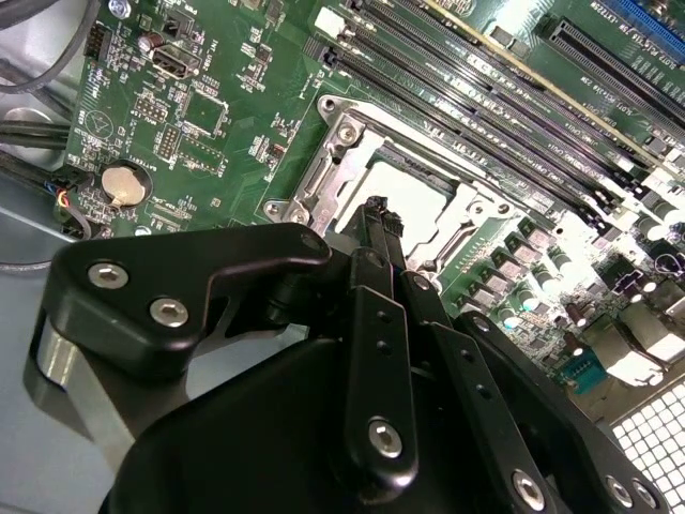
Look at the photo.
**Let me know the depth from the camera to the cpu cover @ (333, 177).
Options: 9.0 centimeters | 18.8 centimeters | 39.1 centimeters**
18.8 centimeters

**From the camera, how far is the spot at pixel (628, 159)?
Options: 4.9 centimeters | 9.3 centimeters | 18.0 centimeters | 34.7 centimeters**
18.0 centimeters

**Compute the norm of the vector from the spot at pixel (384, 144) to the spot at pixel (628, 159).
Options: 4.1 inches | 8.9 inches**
4.1 inches

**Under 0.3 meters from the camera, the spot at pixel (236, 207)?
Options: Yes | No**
Yes

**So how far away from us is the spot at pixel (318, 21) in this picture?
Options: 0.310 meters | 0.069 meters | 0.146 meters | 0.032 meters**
0.146 meters

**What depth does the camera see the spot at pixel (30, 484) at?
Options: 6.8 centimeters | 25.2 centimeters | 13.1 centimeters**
13.1 centimeters

